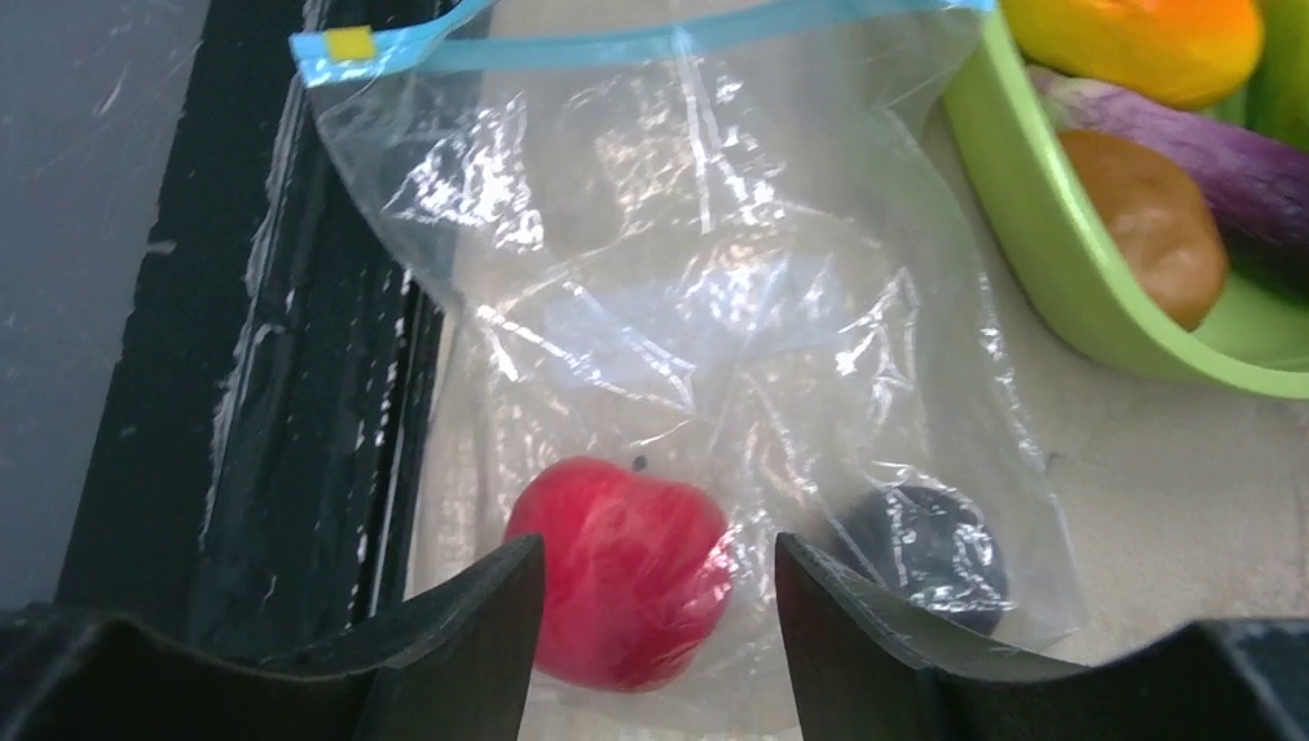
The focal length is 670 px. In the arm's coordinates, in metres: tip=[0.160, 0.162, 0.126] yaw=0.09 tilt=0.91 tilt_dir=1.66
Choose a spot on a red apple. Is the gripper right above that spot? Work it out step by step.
Red apple: at (629, 525)
Spot straight below the gripper: (654, 532)
Gap right in the picture ≈ -0.007 m
Gap up in the picture ≈ 0.002 m
Picture right, in the arm's axes = (cos(yaw), sin(yaw)) = (cos(0.09), sin(0.09)) = (0.996, 0.090)
Picture up, in the arm's axes = (-sin(yaw), cos(yaw)) = (-0.090, 0.996)
Move = gap right × picture right + gap up × picture up = -0.007 × (0.996, 0.090) + 0.002 × (-0.090, 0.996) = (-0.007, 0.001) m
Target = tip + move = (0.160, 0.162) + (-0.007, 0.001) = (0.153, 0.163) m
Distance to move = √((-0.007)² + 0.001²) = 0.007 m
Lined up (within 0.02 m)? 0.007 < 0.02, so yes
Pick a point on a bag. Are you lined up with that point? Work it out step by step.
Bag: at (656, 196)
Spot straight below the gripper: (654, 532)
Gap right in the picture ≈ 0.002 m
Gap up in the picture ≈ 0.139 m
Picture right, in the arm's axes = (cos(yaw), sin(yaw)) = (cos(0.09), sin(0.09)) = (0.996, 0.090)
Picture up, in the arm's axes = (-sin(yaw), cos(yaw)) = (-0.090, 0.996)
Move = gap right × picture right + gap up × picture up = 0.002 × (0.996, 0.090) + 0.139 × (-0.090, 0.996) = (-0.011, 0.139) m
Target = tip + move = (0.160, 0.162) + (-0.011, 0.139) = (0.149, 0.301) m
Distance to move = √((-0.011)² + 0.139²) = 0.139 m
Lined up (within 0.02 m)? 0.139 ≥ 0.02, so no
